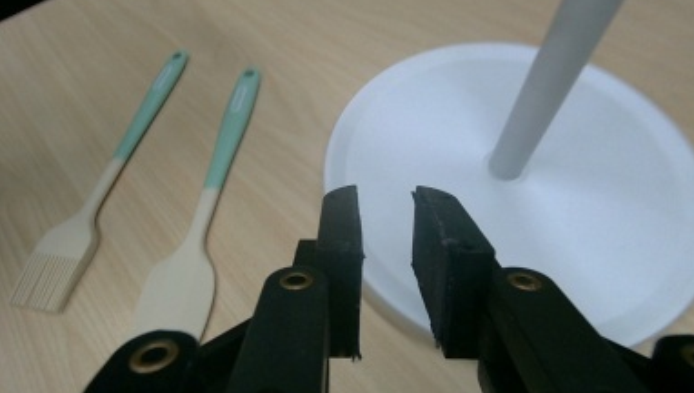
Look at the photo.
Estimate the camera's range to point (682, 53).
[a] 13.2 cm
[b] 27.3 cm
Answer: [b] 27.3 cm
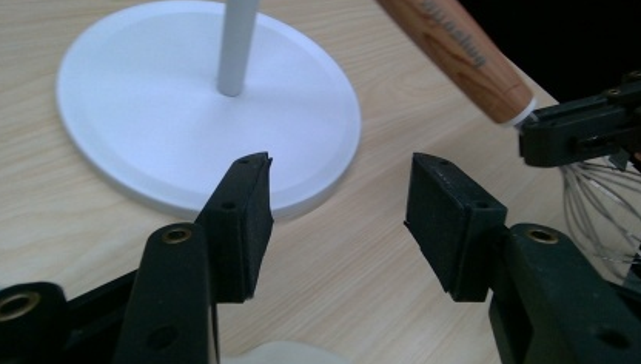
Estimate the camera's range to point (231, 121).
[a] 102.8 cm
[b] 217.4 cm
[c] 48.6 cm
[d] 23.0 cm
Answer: [d] 23.0 cm
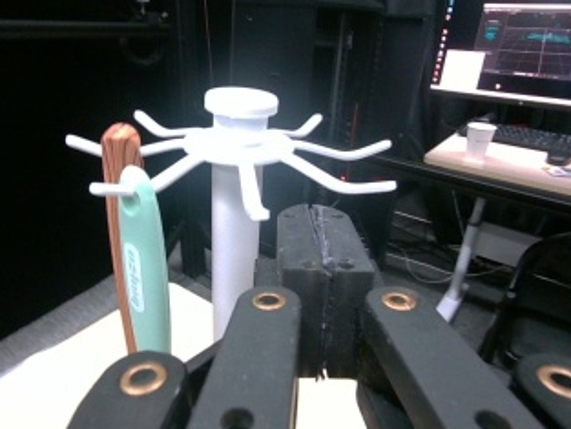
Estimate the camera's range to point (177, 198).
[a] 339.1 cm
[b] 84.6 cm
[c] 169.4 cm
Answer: [c] 169.4 cm
